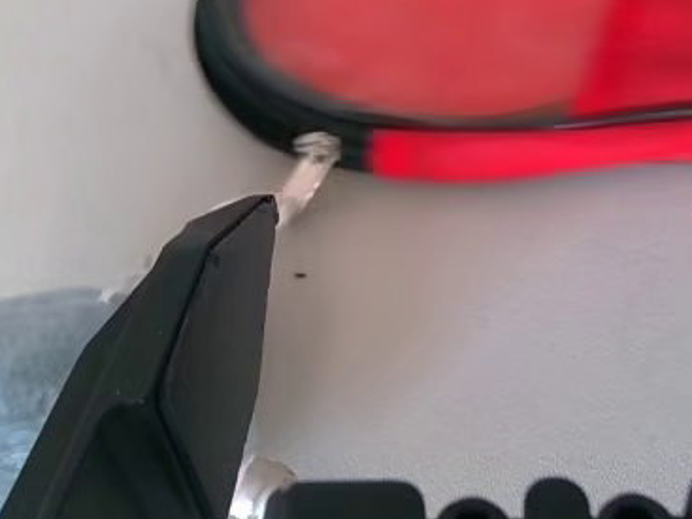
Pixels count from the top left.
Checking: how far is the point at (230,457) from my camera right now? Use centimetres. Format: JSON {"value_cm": 10.1}
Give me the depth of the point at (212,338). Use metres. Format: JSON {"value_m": 0.096}
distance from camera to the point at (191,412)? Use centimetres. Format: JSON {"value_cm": 8.8}
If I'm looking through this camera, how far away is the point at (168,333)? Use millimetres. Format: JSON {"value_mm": 87}
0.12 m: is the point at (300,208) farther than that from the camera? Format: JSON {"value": true}
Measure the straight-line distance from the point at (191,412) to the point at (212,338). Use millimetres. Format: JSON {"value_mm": 11}
